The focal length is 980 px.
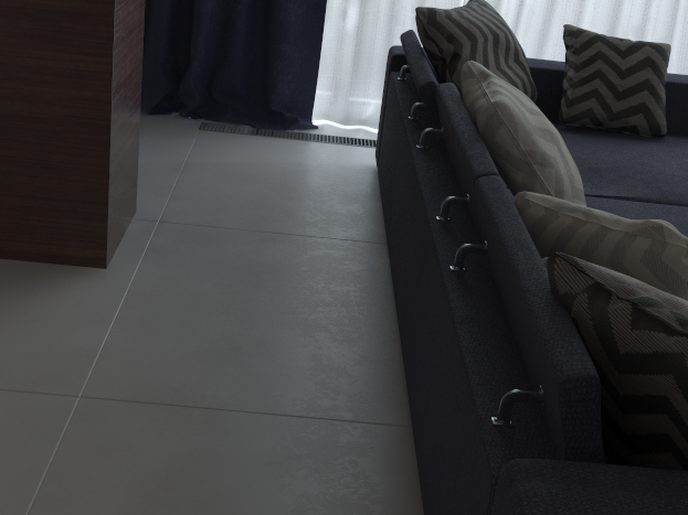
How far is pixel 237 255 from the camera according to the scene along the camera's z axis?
3.01 meters

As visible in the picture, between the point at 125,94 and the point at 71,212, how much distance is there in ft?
1.23

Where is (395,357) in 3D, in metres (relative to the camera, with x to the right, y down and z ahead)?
(0.13, 0.26, 2.54)

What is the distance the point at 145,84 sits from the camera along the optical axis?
166 inches

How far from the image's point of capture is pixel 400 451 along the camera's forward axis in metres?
2.17

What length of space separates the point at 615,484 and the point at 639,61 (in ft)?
8.56

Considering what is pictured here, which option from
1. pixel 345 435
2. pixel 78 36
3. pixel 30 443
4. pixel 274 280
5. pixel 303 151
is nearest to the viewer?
pixel 30 443

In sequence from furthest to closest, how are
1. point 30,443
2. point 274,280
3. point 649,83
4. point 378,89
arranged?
point 378,89 > point 649,83 > point 274,280 > point 30,443

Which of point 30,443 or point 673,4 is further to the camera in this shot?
point 673,4

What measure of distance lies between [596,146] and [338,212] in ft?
3.02

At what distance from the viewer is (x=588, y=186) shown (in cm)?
304

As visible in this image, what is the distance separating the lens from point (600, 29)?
425cm

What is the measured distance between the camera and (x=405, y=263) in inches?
102

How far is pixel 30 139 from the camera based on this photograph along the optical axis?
105 inches

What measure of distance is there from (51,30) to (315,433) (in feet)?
4.16

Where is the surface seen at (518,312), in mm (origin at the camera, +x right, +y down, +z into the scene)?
(285, 89, 1609)

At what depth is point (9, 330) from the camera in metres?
2.45

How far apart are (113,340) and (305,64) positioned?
212cm

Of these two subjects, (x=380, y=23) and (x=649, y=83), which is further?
(x=380, y=23)

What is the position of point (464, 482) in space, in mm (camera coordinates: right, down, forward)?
(187, 349, 1554)

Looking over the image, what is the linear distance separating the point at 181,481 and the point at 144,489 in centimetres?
8

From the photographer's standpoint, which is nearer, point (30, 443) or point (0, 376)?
point (30, 443)

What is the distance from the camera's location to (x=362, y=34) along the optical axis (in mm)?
4227
